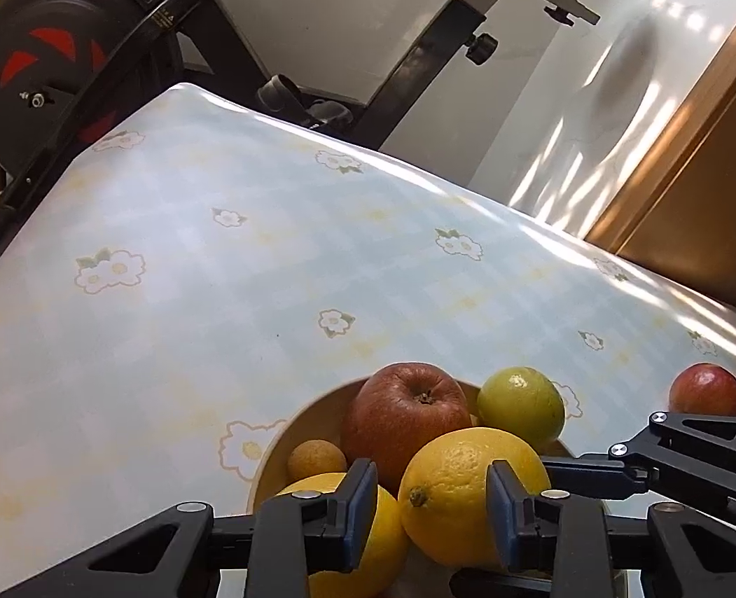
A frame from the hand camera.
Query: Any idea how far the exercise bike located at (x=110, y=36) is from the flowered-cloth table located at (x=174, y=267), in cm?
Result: 64.3
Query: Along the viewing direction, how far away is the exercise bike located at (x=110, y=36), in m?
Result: 0.700
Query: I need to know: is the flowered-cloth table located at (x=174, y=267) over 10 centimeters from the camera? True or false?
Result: True
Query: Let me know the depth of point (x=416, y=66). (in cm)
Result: 76.4
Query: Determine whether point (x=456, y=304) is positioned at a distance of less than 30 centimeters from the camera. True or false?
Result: False
